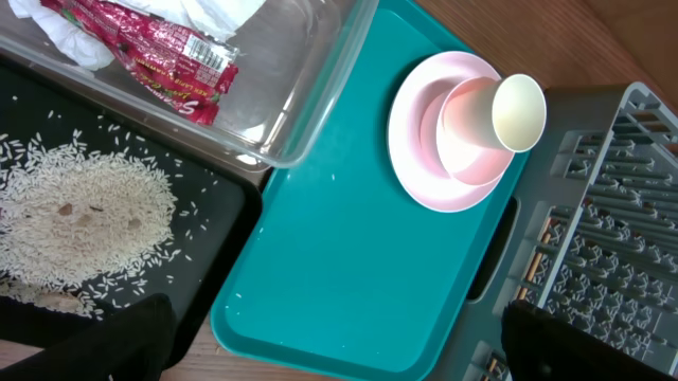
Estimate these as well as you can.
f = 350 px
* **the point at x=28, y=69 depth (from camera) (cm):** 26.2
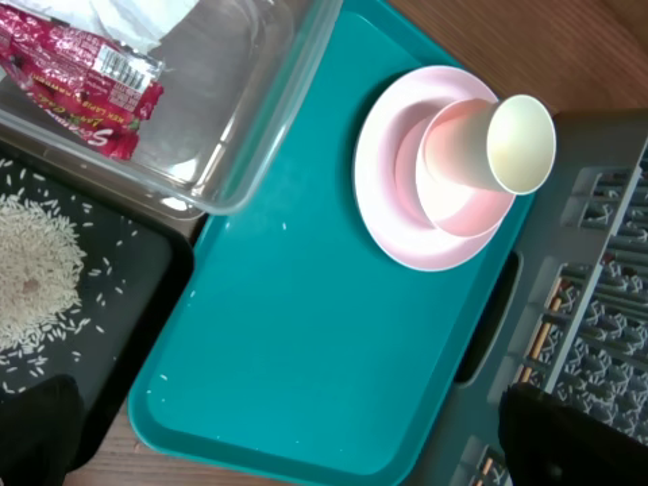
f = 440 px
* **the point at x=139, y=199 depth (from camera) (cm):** 31.7
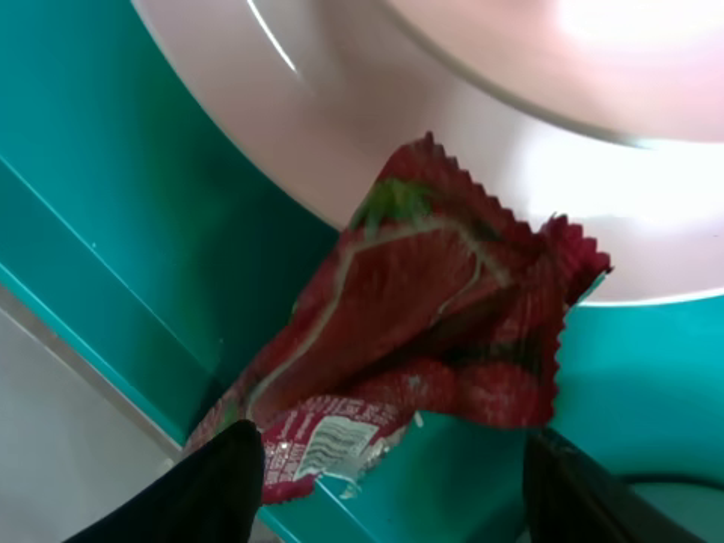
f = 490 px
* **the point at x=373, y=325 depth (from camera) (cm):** 9.1
